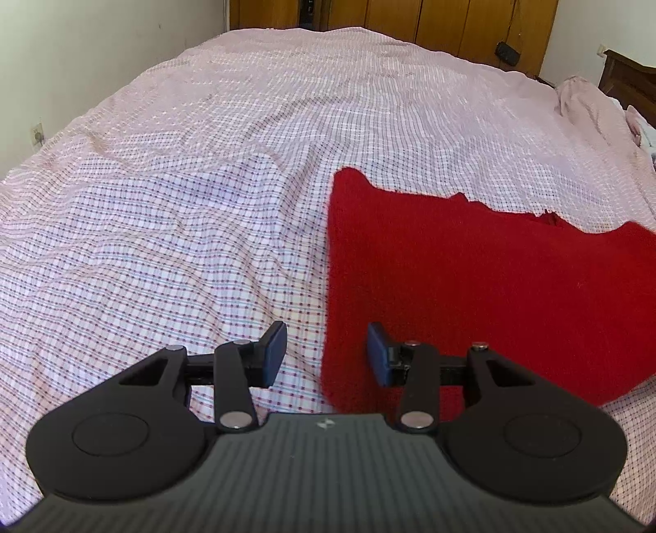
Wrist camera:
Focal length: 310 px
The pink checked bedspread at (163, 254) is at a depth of 0.24 m.
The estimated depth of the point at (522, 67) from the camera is 1.82 m.
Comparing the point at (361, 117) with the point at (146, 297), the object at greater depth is the point at (361, 117).
